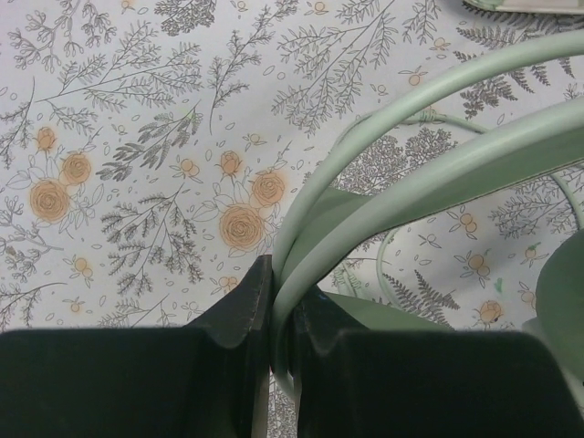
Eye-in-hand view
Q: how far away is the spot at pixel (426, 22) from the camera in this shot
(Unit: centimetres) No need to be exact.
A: ~28 centimetres
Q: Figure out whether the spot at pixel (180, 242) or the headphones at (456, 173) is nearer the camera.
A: the headphones at (456, 173)
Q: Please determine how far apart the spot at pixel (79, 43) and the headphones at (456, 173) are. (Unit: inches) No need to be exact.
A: ~14 inches
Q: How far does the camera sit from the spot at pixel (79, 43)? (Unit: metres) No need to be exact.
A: ~0.31 metres
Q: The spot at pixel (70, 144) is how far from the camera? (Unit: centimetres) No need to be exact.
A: ~32 centimetres
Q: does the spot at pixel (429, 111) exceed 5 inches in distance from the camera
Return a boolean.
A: true
